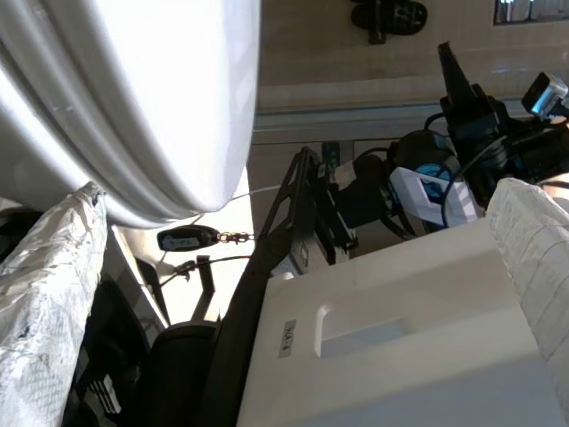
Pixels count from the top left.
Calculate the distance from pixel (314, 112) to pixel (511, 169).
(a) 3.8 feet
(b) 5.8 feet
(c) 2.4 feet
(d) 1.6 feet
(c)
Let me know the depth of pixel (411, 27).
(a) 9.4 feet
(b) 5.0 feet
(b)
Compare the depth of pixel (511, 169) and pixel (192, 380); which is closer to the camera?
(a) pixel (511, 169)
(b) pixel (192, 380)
(b)
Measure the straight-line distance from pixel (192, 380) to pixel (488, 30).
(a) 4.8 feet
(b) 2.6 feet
(a)
